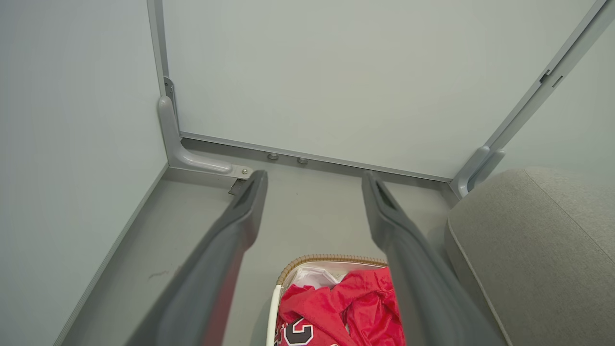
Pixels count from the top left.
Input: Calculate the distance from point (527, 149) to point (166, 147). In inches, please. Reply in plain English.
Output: Going straight from point (527, 149) to point (166, 147) covers 43.6 inches.
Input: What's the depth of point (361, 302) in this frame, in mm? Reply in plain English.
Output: Point (361, 302) sits 395 millimetres from the camera.
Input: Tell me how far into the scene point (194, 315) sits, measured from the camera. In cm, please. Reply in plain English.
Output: The camera sees point (194, 315) at a depth of 5.3 centimetres.
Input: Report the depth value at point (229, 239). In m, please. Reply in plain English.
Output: The camera sees point (229, 239) at a depth of 0.071 metres.
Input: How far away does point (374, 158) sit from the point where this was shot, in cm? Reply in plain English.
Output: Along the camera's viewing axis, point (374, 158) is 77.4 centimetres out.
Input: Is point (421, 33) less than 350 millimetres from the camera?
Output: no
